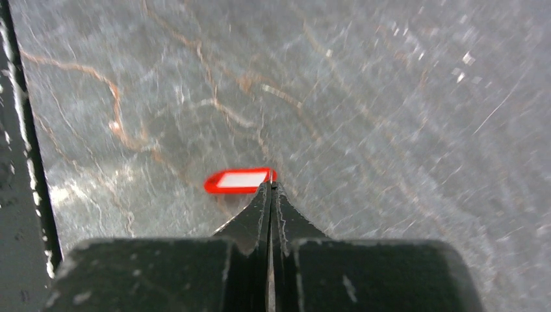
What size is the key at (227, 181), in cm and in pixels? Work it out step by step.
Physical span ≈ 4.2 cm
Edges: (204, 183), (268, 180)
Span in pixels = √((268 − 204)² + (183 − 180)²) = 64 px
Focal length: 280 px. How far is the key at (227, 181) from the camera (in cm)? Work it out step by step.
Distance from the camera = focal length × physical span / span in pixels = 280 × 4.2 / 64 = 18.4 cm
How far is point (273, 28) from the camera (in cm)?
22.5
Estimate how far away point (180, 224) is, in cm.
17.3
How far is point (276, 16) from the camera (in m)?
0.229
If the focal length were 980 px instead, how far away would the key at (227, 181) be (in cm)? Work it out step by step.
Distance from the camera = focal length × physical span / span in pixels = 980 × 4.2 / 64 = 64.3 cm
